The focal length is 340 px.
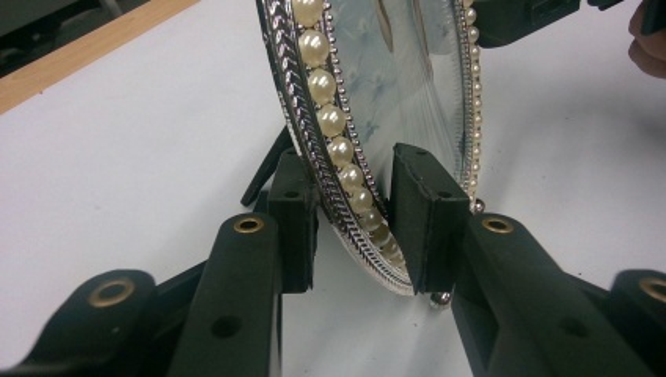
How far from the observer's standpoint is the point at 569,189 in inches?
7.71

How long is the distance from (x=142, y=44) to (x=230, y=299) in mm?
344

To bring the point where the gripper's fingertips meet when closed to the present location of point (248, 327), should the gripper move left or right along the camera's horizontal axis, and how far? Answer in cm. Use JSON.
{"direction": "left", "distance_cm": 1.7}

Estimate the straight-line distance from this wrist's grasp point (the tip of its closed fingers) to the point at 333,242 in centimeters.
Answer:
8.1

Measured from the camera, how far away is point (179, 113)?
9.91 inches

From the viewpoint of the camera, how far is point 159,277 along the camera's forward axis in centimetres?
17.2

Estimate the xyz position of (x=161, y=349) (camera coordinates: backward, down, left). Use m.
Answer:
(-0.060, 0.029, 0.031)

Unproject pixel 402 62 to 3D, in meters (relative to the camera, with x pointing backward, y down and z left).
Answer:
(-0.119, -0.044, -0.024)

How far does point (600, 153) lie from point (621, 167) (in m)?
0.014

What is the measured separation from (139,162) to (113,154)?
21 millimetres

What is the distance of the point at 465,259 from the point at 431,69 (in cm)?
8.7

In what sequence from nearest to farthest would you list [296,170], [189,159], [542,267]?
[542,267] → [296,170] → [189,159]

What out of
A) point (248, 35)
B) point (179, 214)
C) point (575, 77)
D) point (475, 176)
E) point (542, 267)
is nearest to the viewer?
point (542, 267)

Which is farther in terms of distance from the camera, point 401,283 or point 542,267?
point 401,283

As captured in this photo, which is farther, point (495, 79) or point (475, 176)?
point (495, 79)

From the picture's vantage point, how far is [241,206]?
0.198 metres

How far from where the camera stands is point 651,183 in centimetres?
19.6

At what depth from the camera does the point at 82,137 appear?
0.787 ft

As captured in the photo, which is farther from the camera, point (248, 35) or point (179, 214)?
point (248, 35)

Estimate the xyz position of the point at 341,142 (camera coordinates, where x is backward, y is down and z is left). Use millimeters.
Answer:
(-90, -12, -2)

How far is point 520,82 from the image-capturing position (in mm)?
261

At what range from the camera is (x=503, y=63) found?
0.279m

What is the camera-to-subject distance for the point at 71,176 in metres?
0.217

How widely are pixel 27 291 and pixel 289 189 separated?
0.173 meters

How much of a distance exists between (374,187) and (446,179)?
21 millimetres

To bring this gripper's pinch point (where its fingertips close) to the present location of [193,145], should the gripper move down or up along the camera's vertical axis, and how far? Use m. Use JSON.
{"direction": "up", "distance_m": 0.025}

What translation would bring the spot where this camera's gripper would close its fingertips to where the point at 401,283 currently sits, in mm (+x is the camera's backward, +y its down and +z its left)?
(-4, 36, -18)
